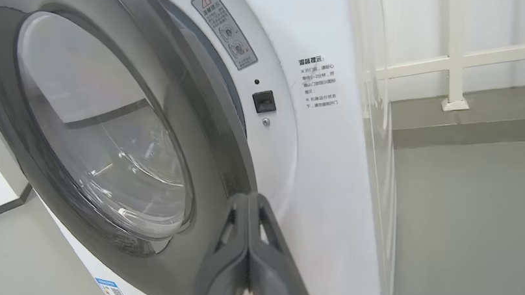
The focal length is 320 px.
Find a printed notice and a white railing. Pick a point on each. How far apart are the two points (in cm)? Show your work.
Printed notice: pixel (319, 85), depth: about 30.2 cm
White railing: pixel (460, 59), depth: about 104.1 cm
Gap across the image: about 74.4 cm
Depth gap = 104.1 - 30.2 = 73.9 cm
Straight-line distance = sqrt(gap across the image^2 + depth gap^2) = sqrt(74.4^2 + 73.9^2) = 104.9 cm
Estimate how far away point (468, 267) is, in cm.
66.0
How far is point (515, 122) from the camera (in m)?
0.96
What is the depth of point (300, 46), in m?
0.29
